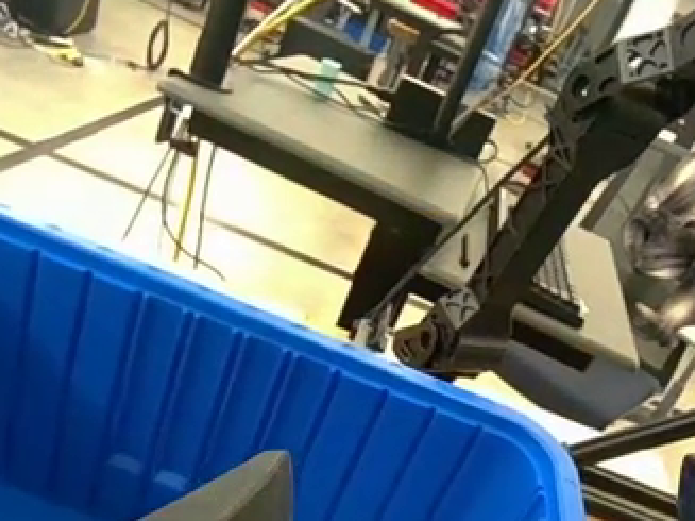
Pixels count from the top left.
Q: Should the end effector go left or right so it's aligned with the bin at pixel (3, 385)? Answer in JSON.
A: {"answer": "left"}
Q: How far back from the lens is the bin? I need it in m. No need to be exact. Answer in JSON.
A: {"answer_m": 0.45}
